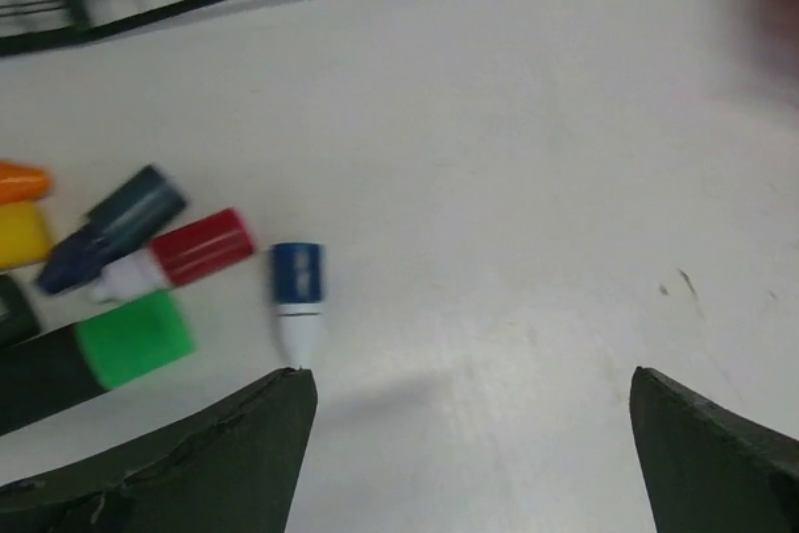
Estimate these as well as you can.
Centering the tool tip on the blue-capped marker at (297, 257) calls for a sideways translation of 2.7 in to the left.
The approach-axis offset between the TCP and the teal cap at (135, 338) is 1.6 in.
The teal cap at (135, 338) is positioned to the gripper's left.
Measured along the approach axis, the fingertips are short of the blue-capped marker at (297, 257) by 3.0 in.
